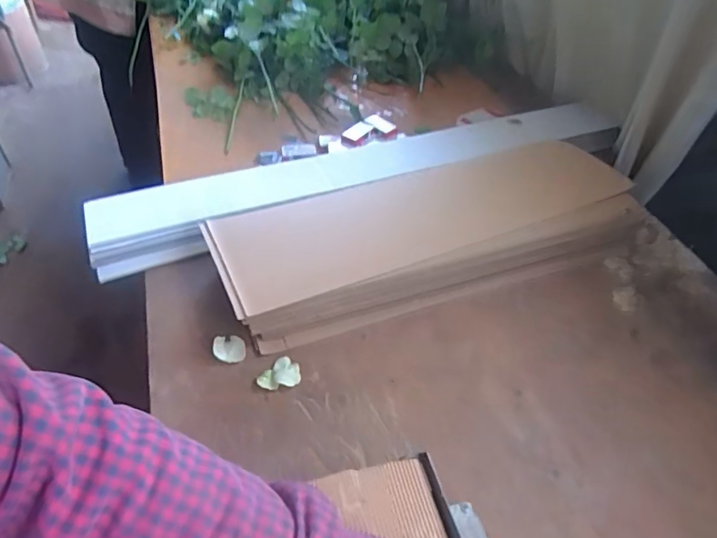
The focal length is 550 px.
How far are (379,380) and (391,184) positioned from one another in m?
0.382

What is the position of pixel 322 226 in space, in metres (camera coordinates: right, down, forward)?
(-0.058, -0.068, 0.883)

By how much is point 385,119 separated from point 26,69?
192.1cm

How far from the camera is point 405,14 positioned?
1330 mm

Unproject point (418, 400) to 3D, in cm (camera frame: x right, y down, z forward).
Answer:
(7.7, 17.0, 71.0)

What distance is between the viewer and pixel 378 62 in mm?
1239

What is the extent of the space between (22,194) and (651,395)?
2105mm

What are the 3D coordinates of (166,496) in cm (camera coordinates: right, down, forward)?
(-11.2, 13.3, 31.9)

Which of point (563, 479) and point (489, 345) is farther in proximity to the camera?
point (489, 345)

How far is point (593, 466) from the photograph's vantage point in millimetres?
653

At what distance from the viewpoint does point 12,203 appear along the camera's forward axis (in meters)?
1.948

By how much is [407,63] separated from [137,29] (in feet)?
2.512

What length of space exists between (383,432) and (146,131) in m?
1.337

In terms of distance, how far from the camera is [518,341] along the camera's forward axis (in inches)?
30.37

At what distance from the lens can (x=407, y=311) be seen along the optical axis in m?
0.814

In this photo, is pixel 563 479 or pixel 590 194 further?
pixel 590 194

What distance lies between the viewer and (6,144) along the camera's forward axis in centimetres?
212.8

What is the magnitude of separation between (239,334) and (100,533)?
1.461 feet

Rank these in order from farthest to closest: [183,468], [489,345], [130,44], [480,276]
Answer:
1. [130,44]
2. [480,276]
3. [489,345]
4. [183,468]

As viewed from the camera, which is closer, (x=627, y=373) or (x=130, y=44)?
(x=627, y=373)

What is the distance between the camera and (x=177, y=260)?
864 mm

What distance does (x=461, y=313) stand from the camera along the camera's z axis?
0.791m

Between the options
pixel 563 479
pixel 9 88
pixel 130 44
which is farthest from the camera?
pixel 9 88
